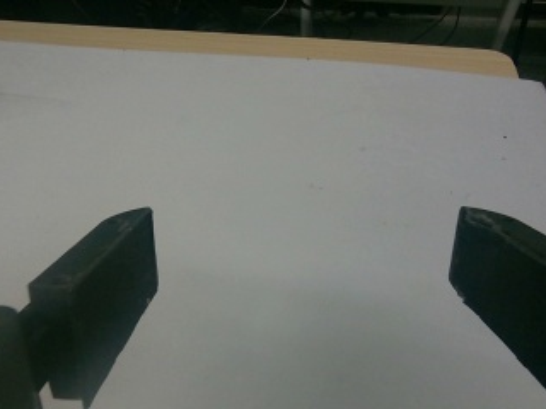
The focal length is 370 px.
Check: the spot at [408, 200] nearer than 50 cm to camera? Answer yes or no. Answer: Yes.
